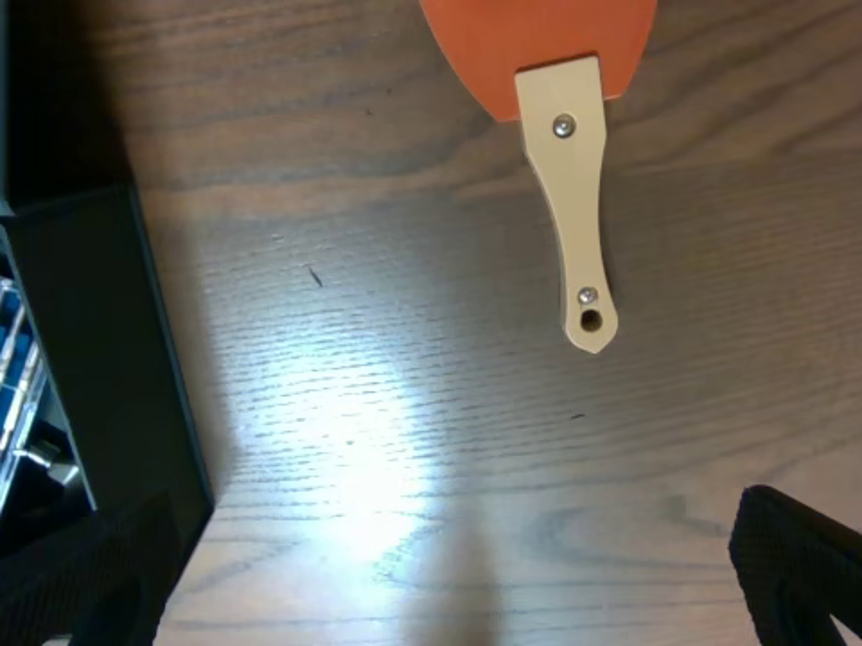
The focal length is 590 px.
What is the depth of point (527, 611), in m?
0.352
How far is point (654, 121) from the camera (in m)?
0.254
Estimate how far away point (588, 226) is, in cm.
25.3
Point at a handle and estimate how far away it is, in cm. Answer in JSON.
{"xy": [557, 88], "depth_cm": 23.2}
